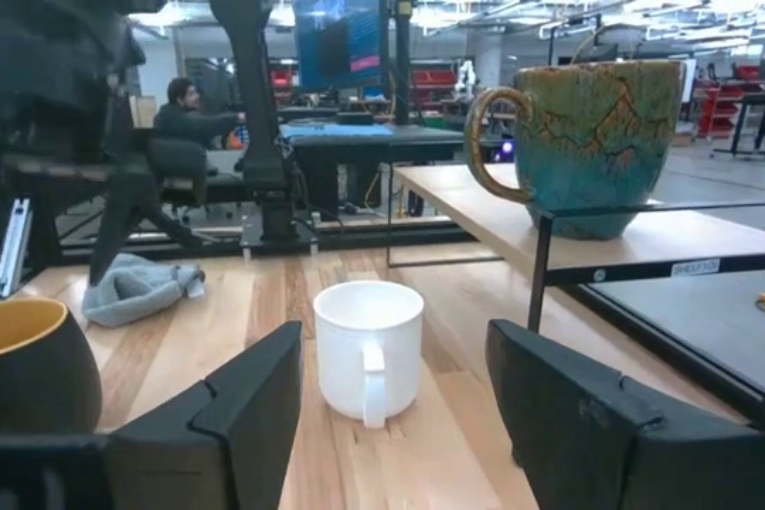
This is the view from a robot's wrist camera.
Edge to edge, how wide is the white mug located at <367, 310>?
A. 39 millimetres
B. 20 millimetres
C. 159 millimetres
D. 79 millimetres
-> D
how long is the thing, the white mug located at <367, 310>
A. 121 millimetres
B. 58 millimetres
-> A
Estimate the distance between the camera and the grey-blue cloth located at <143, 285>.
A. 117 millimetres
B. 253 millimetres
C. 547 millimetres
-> C
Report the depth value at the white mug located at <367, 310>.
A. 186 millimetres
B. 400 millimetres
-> B
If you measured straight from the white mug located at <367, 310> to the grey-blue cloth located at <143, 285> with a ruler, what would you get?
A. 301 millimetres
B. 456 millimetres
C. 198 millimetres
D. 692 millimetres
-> A
